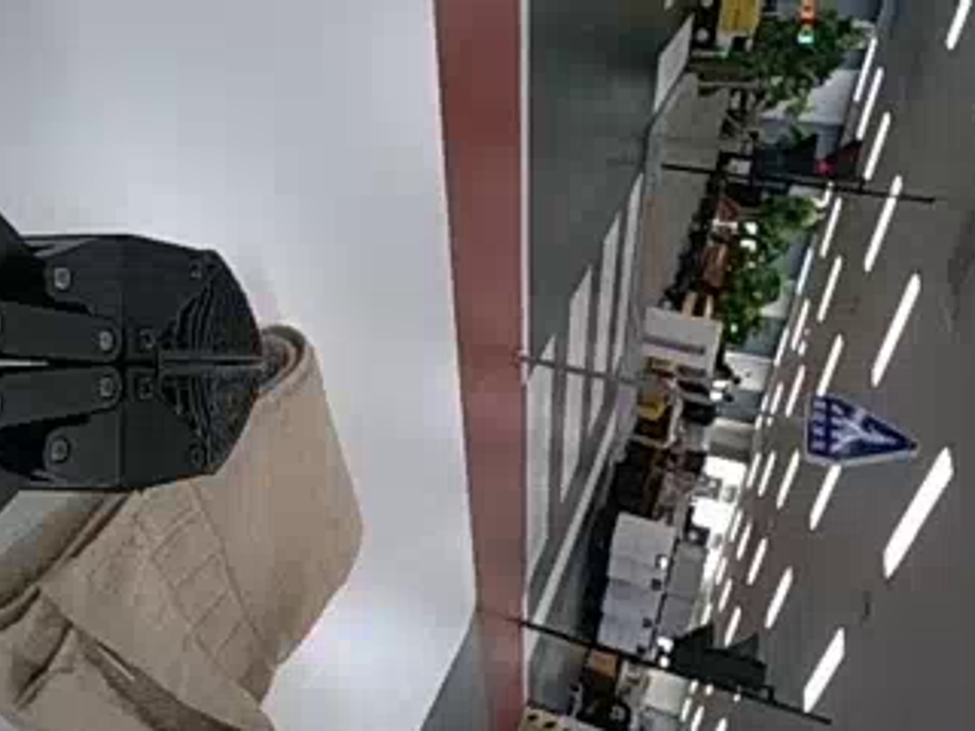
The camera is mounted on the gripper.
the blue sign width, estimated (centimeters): 41
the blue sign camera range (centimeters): 310
